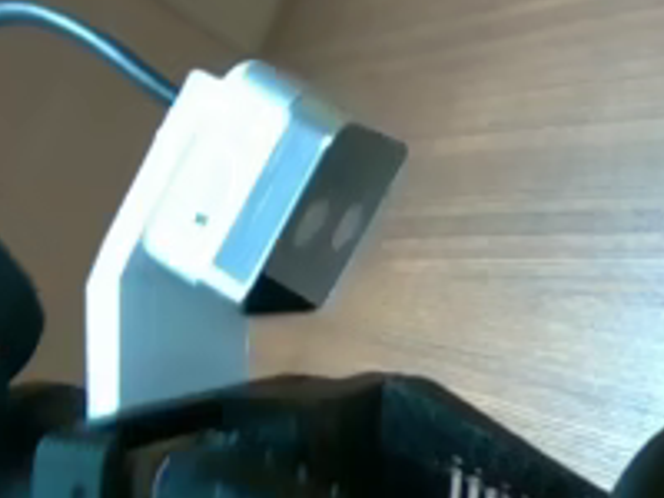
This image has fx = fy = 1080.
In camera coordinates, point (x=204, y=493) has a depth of 17 centimetres.
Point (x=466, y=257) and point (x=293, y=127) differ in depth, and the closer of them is point (x=293, y=127).
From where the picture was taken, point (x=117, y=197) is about 92 centimetres away.
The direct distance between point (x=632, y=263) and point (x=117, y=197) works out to 51 centimetres.
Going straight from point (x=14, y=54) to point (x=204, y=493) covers 76 centimetres.
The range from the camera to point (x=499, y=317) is 58 centimetres.
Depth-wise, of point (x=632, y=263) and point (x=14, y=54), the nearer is point (x=632, y=263).
